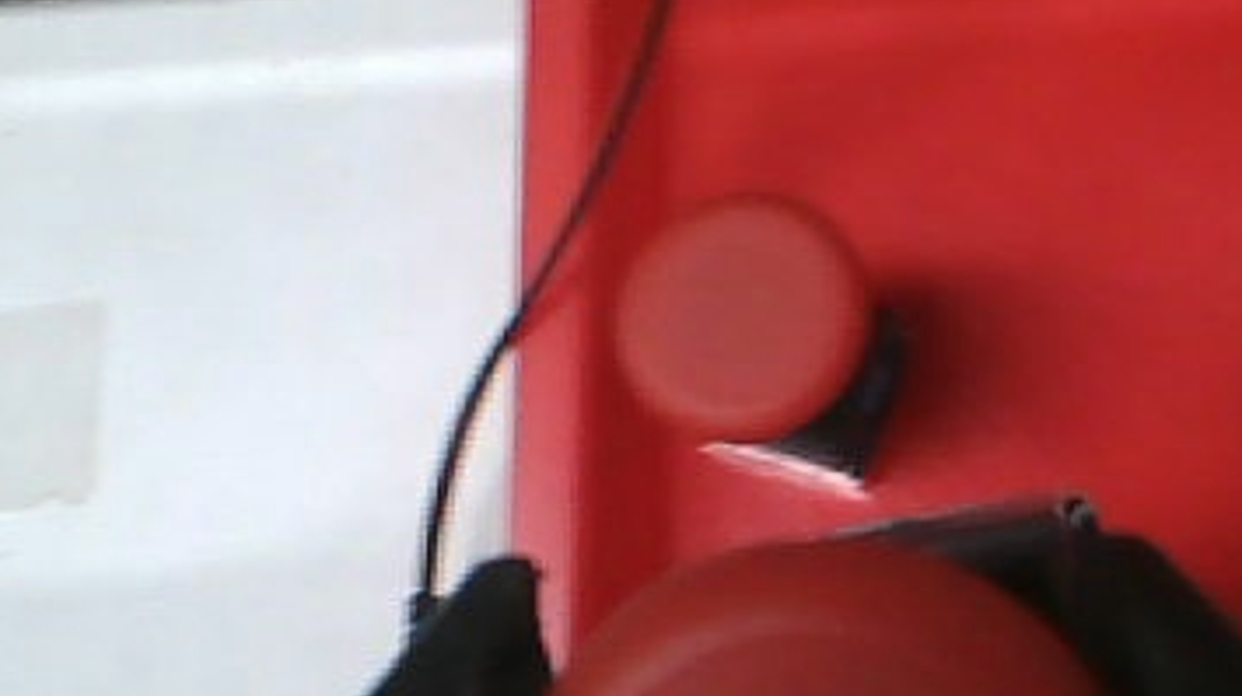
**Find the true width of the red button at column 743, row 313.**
3.8 cm

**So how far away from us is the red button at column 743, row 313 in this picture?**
25.7 cm

